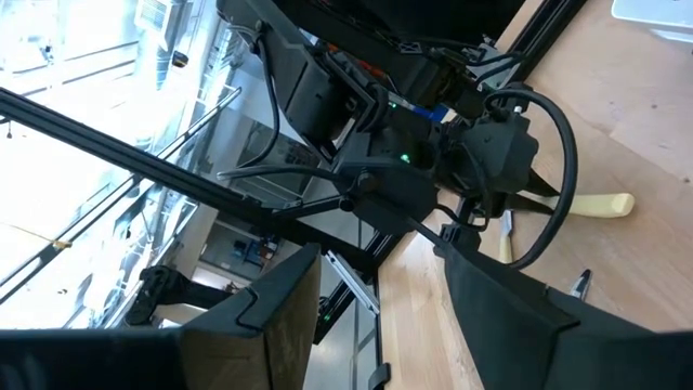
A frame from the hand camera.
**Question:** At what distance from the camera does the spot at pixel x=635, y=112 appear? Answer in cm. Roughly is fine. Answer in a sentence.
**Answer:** Seen from the camera, the spot at pixel x=635, y=112 lies at a depth of 32 centimetres.

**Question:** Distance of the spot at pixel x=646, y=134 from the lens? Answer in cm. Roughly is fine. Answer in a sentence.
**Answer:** The camera is separated from the spot at pixel x=646, y=134 by 30 centimetres.

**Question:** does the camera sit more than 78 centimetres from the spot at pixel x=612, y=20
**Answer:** No

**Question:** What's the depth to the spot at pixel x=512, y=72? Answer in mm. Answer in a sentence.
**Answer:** From where the picture was taken, the spot at pixel x=512, y=72 is about 521 millimetres away.

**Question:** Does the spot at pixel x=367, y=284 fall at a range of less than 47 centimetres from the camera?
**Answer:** No

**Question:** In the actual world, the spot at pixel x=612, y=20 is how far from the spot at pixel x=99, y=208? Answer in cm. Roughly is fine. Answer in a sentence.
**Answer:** Between the spot at pixel x=612, y=20 and the spot at pixel x=99, y=208, the distance is 398 centimetres.

